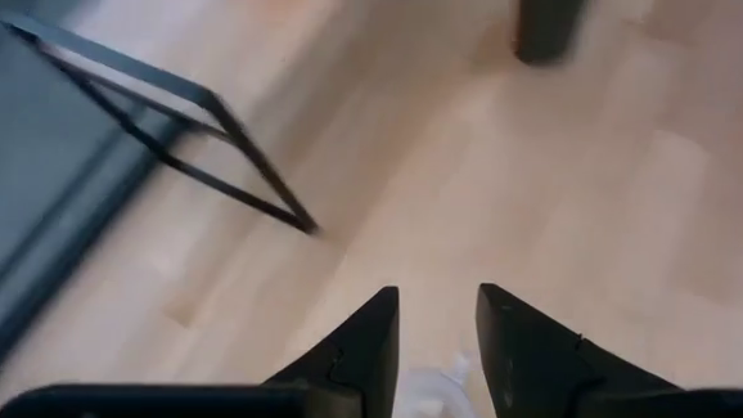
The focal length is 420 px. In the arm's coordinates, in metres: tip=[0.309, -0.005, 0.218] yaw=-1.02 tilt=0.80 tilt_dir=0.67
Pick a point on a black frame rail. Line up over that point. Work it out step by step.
Black frame rail: pixel (46, 37)
Going straight down, the gripper lands at: (444, 391)
Error right in the image: about -0.250 m
Error up in the image: about 0.208 m
Image right, in the arm's axes = (cos(yaw), sin(yaw)) = (cos(-1.02), sin(-1.02)) = (0.523, -0.852)
Image up, in the arm's axes = (-sin(yaw), cos(yaw)) = (0.852, 0.523)
Move = error right * image right + error up * image up = -0.250 * (0.523, -0.852) + 0.208 * (0.852, 0.523) = (0.046, 0.322) m
Goal = tip + move = (0.309, -0.005) + (0.046, 0.322) = (0.355, 0.317) m
Length of the move = sqrt(0.046^2 + 0.322^2) = 0.325 m
Lined up before moving (within 0.02 m)? 0.325 >= 0.02, so no
